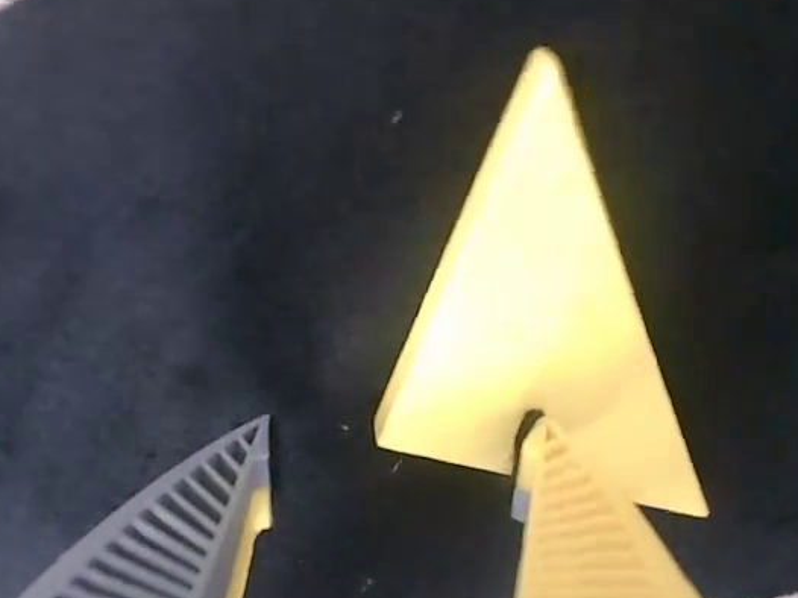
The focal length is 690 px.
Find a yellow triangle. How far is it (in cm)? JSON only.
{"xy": [530, 322], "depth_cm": 11.8}
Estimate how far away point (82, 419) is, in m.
0.131
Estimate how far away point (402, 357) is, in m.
0.123
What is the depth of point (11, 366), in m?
0.125
